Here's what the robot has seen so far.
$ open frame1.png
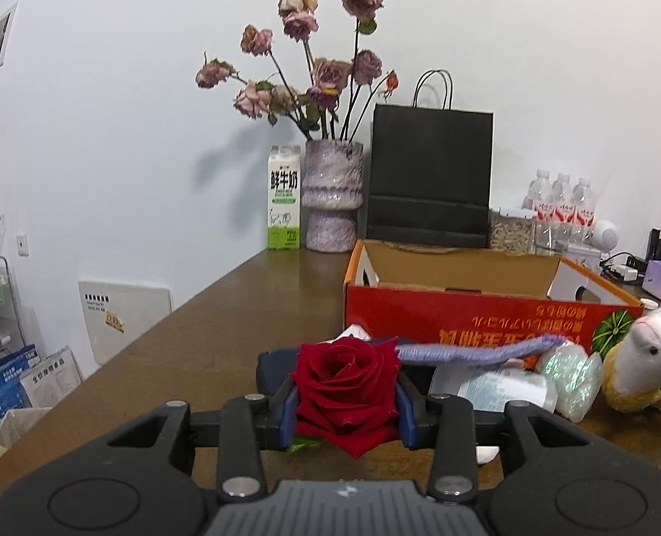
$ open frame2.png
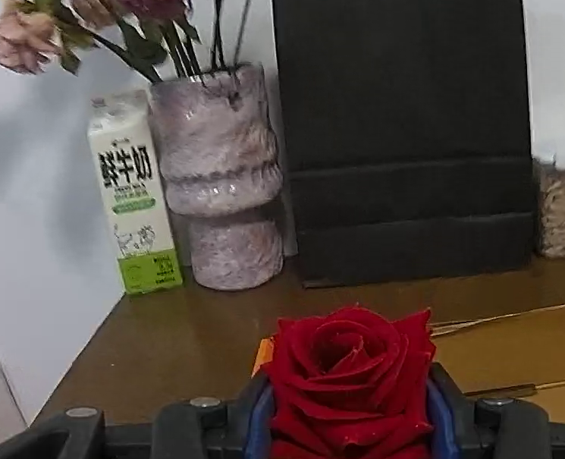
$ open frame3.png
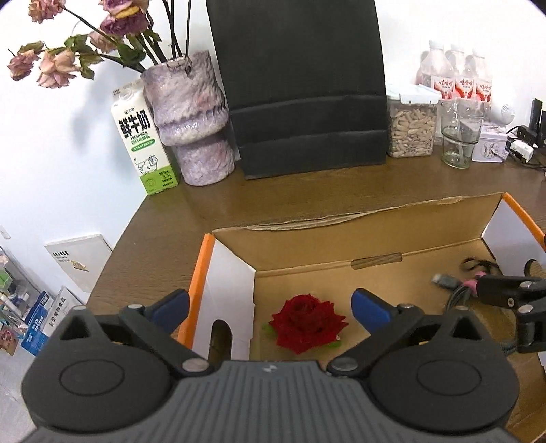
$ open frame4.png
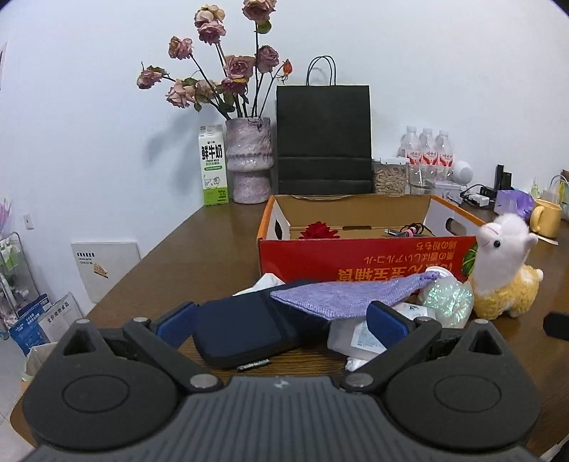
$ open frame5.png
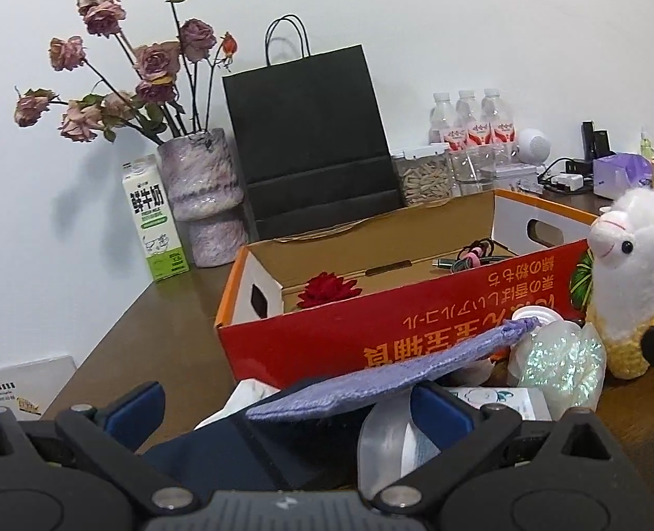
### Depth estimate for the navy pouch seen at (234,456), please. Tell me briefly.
Its depth is about 0.180 m.

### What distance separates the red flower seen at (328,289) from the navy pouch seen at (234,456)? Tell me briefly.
Around 0.223 m, point to point.

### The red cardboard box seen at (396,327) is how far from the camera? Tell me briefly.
I'd estimate 0.251 m.

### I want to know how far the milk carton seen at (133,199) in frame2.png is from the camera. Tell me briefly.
0.646 m from the camera.

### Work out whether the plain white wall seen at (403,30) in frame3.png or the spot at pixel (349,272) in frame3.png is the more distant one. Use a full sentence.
It would be the plain white wall seen at (403,30) in frame3.png.

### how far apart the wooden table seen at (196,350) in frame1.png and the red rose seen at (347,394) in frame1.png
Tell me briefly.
Close to 0.270 m.

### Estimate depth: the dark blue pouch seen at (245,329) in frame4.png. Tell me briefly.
Estimated at 0.220 m.

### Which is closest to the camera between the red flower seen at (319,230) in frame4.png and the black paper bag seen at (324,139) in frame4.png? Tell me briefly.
The red flower is in front.

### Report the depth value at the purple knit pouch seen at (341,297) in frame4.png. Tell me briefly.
About 0.209 m from the camera.

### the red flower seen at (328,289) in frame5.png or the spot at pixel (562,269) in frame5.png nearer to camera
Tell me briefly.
The spot at pixel (562,269) in frame5.png.

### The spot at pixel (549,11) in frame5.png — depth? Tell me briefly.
0.701 m, roughly.

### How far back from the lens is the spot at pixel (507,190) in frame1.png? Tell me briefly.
That's 0.801 m.

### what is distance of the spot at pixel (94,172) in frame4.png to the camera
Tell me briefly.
Maybe 0.855 m.

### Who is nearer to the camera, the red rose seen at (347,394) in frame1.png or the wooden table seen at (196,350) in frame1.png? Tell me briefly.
The red rose sits closer.

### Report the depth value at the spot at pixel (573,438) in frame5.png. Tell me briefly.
Estimated at 0.078 m.

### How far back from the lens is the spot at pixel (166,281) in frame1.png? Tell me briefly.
Depth: 1.025 m.

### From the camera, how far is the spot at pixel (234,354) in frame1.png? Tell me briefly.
Estimated at 0.347 m.

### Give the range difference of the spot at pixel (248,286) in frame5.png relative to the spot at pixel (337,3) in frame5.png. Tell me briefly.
-0.320 m, approximately.

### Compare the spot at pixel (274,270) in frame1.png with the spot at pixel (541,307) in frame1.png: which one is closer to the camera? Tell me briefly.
Closer: the spot at pixel (541,307) in frame1.png

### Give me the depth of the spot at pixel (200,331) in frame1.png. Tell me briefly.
Maybe 0.395 m.

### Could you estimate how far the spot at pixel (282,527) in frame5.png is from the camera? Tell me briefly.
Roughly 0.050 m.

